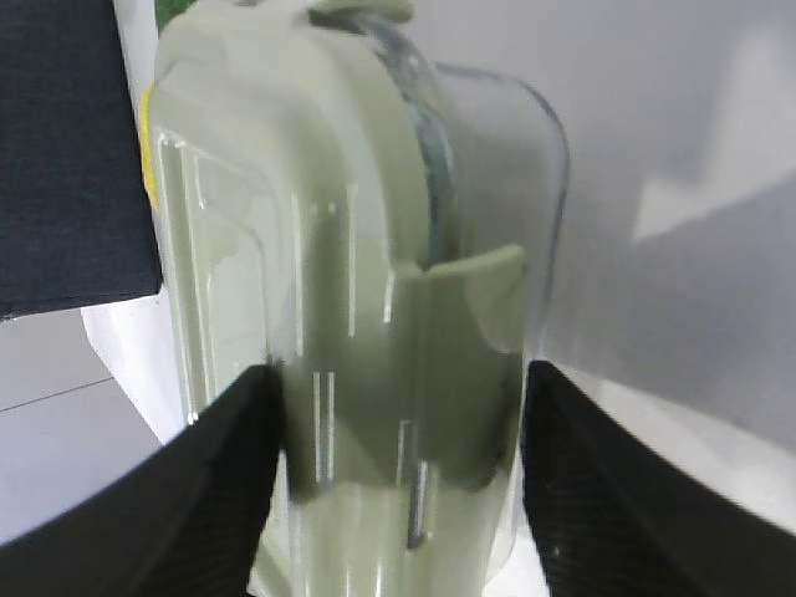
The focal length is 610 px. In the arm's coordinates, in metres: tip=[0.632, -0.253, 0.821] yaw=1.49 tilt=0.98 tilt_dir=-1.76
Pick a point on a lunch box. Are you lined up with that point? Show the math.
Lunch box: pixel (350, 249)
Spot straight below the gripper: (394, 404)
Error right in the picture ≈ 0.010 m (measured parallel to the ground, though from here the point appears left of the landing spot)
Error up in the picture ≈ 0.037 m
Picture right, in the arm's axes = (cos(yaw), sin(yaw)) = (cos(1.49), sin(1.49)) = (0.081, 0.997)
Picture up, in the arm's axes = (-sin(yaw), cos(yaw)) = (-0.997, 0.081)
Move = error right × picture right + error up × picture up = 0.010 × (0.081, 0.997) + 0.037 × (-0.997, 0.081) = (-0.036, 0.013) m
Goal = tip + move = (0.632, -0.253) + (-0.036, 0.013) = (0.596, -0.240) m
Distance to move = √((-0.036)² + 0.013²) = 0.038 m
Lined up (within 0.02 m)? 0.038 ≥ 0.02, so no
